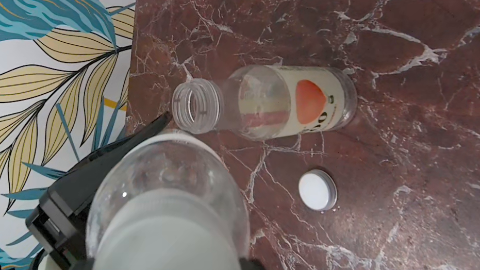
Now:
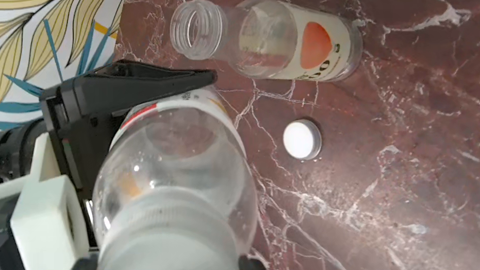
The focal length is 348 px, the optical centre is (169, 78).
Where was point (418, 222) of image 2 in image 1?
[447, 262]
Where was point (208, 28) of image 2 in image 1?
[206, 105]
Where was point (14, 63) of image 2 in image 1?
[31, 150]
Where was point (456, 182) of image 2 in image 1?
[473, 215]
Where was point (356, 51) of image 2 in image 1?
[351, 98]
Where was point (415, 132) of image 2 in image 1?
[423, 169]
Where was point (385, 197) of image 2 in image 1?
[409, 239]
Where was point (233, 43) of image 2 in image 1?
[233, 110]
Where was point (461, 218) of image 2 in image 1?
out of view
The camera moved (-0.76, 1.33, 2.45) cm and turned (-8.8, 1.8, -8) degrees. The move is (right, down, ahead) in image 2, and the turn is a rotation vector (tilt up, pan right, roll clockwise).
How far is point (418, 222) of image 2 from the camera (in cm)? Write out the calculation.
Same point in image 1: (447, 262)
Lens distortion: small, but non-square pixels can throw off triangulation
Estimated depth ~ 29.8 cm
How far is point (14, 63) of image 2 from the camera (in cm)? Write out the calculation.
Same point in image 1: (31, 150)
Lens distortion: small, but non-square pixels can throw off triangulation
Estimated depth ~ 73.2 cm
